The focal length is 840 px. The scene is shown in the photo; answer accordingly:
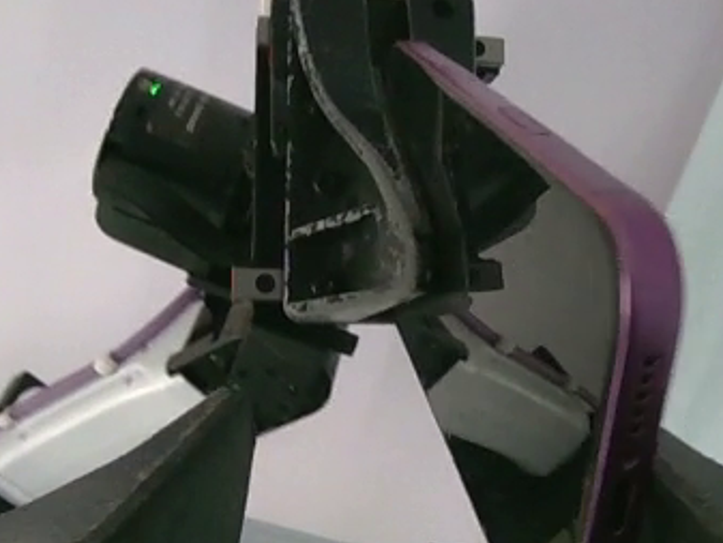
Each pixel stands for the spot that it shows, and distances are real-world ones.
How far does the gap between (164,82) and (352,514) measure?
2.188ft

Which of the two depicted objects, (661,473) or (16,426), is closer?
(661,473)

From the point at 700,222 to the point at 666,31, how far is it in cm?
18.3

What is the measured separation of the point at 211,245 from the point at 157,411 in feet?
0.37

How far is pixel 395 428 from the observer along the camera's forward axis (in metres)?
0.87

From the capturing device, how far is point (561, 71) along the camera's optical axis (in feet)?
2.47

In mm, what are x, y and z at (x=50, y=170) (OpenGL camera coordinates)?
(-284, 93, -790)

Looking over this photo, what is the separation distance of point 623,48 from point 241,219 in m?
0.53

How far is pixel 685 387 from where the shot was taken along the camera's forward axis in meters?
0.61

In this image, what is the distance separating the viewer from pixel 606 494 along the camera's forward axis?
9.9 cm

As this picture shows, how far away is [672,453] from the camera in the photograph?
10.4 centimetres

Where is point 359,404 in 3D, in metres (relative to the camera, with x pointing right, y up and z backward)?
(-0.003, -0.135, -0.866)

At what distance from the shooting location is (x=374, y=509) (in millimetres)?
903

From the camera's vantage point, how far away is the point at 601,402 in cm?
9.6

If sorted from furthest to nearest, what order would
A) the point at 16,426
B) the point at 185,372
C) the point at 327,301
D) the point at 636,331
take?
the point at 16,426, the point at 185,372, the point at 327,301, the point at 636,331

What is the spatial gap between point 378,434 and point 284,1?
66.9 cm

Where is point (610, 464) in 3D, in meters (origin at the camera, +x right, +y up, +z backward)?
(0.029, -0.023, -0.097)

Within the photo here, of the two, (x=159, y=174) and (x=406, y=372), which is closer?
(x=159, y=174)

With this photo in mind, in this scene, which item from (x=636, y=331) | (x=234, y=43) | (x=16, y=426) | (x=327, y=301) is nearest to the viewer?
(x=636, y=331)

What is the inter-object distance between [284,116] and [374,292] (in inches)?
3.04

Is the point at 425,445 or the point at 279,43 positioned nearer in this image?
the point at 279,43

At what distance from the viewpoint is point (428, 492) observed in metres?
0.89

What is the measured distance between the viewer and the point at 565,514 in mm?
107
